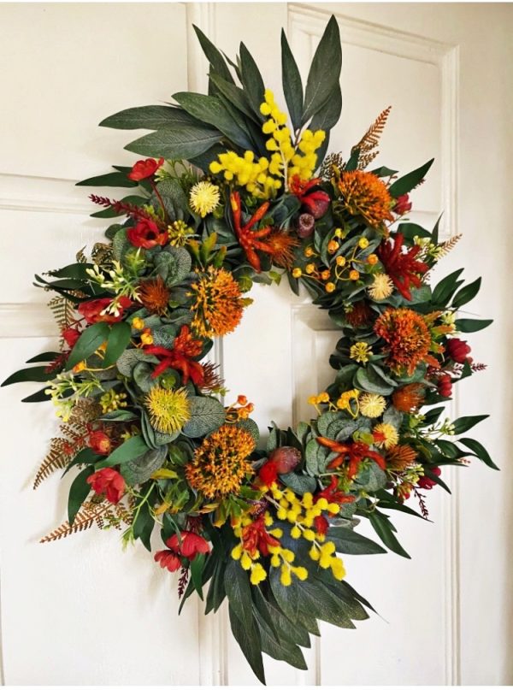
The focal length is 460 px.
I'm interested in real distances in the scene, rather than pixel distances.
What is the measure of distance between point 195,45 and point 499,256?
0.73 m

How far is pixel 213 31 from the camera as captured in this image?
722mm

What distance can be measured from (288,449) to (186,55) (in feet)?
2.07

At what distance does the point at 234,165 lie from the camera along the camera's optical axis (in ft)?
2.01

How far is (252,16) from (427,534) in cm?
101

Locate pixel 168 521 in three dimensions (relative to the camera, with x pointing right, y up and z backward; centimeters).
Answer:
(-13, -25, -65)

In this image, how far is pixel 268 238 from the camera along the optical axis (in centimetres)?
67

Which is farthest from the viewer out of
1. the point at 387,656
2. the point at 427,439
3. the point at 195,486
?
the point at 387,656

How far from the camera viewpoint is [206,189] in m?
0.62

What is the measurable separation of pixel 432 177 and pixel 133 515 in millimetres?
813

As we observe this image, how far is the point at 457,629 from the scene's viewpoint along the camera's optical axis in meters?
0.98

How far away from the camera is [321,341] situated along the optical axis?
0.81 metres

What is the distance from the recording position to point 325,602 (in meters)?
0.68

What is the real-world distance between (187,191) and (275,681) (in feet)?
2.83

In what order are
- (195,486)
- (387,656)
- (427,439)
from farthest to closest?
(387,656)
(427,439)
(195,486)

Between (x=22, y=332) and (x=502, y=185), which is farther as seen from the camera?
(x=502, y=185)

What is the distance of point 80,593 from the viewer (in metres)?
0.71

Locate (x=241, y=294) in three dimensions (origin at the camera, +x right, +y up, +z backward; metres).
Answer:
(-0.02, 0.07, -0.64)

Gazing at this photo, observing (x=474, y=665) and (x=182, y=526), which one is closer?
(x=182, y=526)

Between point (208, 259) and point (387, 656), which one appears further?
point (387, 656)

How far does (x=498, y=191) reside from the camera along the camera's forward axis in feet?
3.17

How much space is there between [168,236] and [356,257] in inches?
11.0

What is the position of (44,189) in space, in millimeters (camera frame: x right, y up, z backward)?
(-307, 226, -663)
